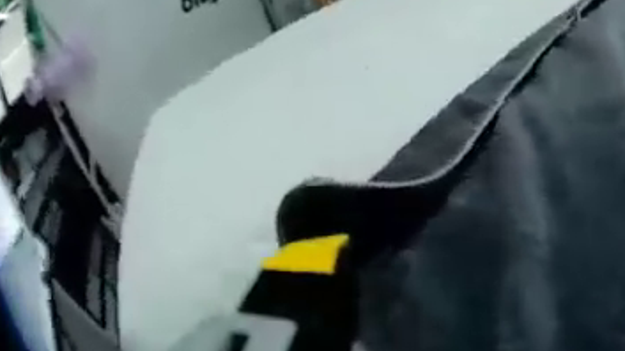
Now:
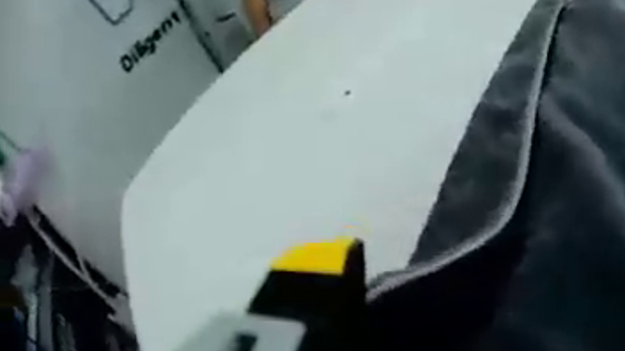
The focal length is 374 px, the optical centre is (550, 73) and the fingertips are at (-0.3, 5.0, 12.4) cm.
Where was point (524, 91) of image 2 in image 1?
[497, 92]
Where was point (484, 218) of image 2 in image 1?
[417, 175]
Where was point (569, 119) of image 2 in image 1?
[521, 122]
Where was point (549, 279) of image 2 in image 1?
[447, 234]
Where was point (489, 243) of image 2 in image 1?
[407, 189]
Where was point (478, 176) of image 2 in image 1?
[431, 146]
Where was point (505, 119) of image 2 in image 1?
[471, 110]
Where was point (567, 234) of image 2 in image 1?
[476, 205]
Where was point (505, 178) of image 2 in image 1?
[449, 152]
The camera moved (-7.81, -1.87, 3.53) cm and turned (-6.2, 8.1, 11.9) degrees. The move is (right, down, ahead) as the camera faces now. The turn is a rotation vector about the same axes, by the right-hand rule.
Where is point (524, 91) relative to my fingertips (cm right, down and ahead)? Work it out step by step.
In image 1: (497, 92)
Lens distortion: small
Corrected for the turn = (497, 92) rotated by (6.2, -8.1, -11.9) degrees = (443, 68)
Parallax in x = 443 - 524 = -81 px
Pixels from centre = 443 - 550 = -107 px
Depth = (focal length * move right - pixels from centre * move ahead) / parallax = (374 * (-7.81) - (-107) * 3.53) / (-81) = (-2920.94 - (-377.71)) / (-81) = -2543.23 / (-81) = 31.4 cm
Right of the camera = (x - centre x) * depth / focal length = (524 - 550) * 31.4 / 374 = -2.2 cm
Down from the camera = (y - centre y) * depth / focal length = (91 - 73) * 31.4 / 374 = 1.5 cm
Offset = (right, down, depth) - fingertips = (-2.2, 1.5, 31.4) - (-0.3, 5.0, 12.4) = (-1.9, -3.5, 19.0) cm
Would closing now pinch that exact spot? no
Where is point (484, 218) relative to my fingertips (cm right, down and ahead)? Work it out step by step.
In image 1: (417, 175)
Lens distortion: small
Corrected for the turn = (417, 175) rotated by (6.2, -8.1, -11.9) degrees = (380, 169)
Parallax in x = 380 - 484 = -104 px
Pixels from centre = 380 - 550 = -170 px
Depth = (focal length * move right - pixels from centre * move ahead) / parallax = (374 * (-7.81) - (-170) * 3.53) / (-104) = (-2920.94 - (-600.1)) / (-104) = -2320.84 / (-104) = 22.3 cm
Right of the camera ~ -4.2 cm
Down from the camera ~ 9.2 cm
Offset = (right, down, depth) - fingertips = (-4.2, 9.2, 22.3) - (-0.3, 5.0, 12.4) = (-3.9, 4.2, 9.9) cm
Would closing now pinch that exact spot? no
